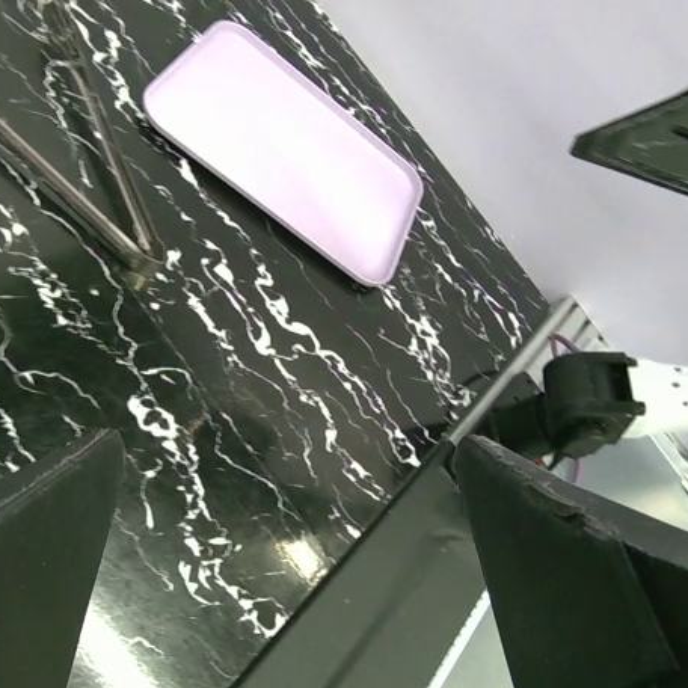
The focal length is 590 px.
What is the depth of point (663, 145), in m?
0.290
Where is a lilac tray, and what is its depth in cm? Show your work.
Pixel: (285, 150)
Endpoints: (177, 59), (405, 245)
Span in the image = sqrt((405 - 177)^2 + (245 - 59)^2) = 294 px
Real span: about 31.3 cm
Distance from the camera = focal length * real span / span in the image = 590 * 31.3 / 294 = 62.8 cm
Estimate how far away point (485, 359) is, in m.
0.683
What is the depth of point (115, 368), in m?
0.448
